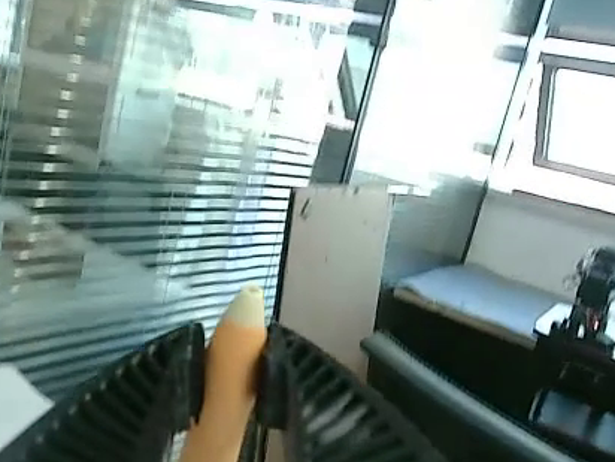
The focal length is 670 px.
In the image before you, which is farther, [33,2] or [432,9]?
[432,9]

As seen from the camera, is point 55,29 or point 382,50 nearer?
point 55,29

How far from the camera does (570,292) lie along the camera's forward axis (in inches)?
76.43

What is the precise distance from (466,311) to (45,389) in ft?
3.234

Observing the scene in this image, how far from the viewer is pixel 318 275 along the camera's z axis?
4.255 feet

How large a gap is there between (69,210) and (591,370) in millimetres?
903

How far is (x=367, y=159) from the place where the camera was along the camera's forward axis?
1.432m

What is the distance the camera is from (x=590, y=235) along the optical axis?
75.57 inches

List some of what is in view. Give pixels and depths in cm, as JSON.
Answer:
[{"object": "orange pencil", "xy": [212, 455], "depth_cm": 13.2}]

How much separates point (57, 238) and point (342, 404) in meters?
0.844

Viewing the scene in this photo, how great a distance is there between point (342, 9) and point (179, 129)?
42.5 cm

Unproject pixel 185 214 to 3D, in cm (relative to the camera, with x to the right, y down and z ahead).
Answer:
(-19.4, -2.6, 106.0)

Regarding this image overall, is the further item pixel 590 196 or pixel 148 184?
pixel 590 196

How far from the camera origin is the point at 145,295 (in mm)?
1045

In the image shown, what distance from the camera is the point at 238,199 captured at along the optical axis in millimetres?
1151

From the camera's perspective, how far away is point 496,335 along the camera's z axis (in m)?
1.561

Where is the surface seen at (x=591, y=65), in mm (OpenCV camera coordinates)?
(763, -447, 1889)

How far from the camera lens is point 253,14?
1.037 meters
